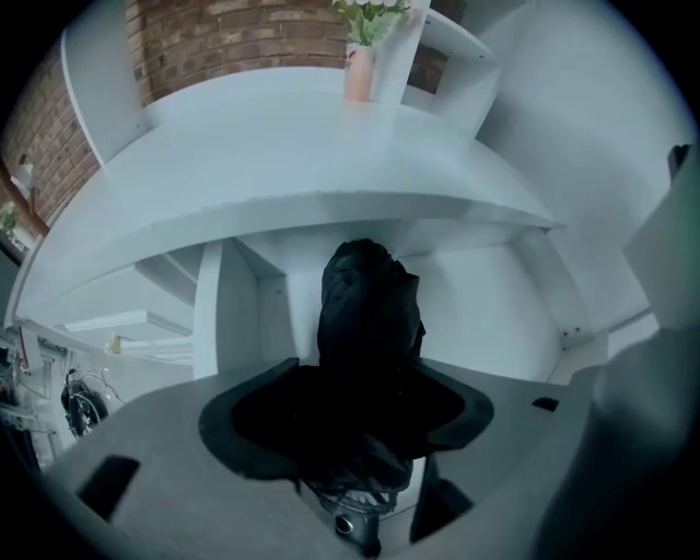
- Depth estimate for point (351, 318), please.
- roughly 3.8 in
